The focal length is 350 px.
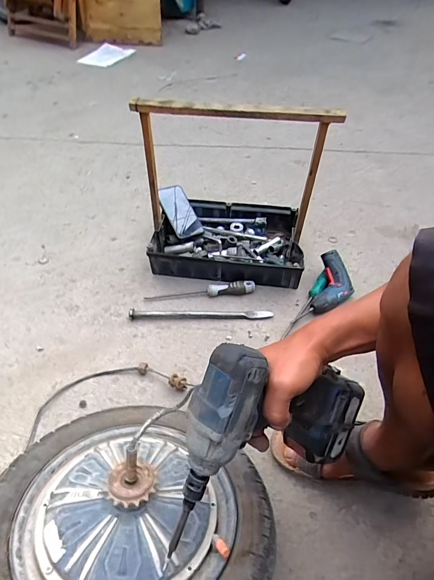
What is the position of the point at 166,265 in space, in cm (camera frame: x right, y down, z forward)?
(-12.2, -5.9, 85.2)

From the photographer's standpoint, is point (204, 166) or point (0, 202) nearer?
point (0, 202)

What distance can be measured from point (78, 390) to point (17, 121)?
107.0cm

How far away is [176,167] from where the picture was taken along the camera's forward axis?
44.85 inches

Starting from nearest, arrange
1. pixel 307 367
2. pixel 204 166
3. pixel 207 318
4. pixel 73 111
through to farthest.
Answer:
pixel 307 367, pixel 207 318, pixel 204 166, pixel 73 111

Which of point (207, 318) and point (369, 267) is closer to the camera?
point (207, 318)

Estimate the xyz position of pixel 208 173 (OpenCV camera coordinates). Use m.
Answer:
(-0.026, -0.377, 1.140)

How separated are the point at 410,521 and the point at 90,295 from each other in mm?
754

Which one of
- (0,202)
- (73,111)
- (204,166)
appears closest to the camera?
(0,202)

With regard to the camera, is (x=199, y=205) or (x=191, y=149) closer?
(x=199, y=205)

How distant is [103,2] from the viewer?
1816mm

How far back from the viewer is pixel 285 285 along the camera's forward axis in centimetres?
85.8

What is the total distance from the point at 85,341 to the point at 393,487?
624 mm

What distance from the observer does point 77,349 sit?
0.74 meters

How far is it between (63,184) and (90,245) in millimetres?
281

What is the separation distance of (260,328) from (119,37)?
1682 millimetres

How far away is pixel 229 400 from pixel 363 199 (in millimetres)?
919

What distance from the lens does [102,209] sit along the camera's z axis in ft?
3.29

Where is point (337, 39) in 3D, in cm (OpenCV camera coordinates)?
(39.3, -81.4, 114.8)

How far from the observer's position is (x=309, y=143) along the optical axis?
1.18 m

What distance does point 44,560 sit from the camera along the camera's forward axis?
15.20 inches

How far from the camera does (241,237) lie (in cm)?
91.9

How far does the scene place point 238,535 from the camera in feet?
1.42
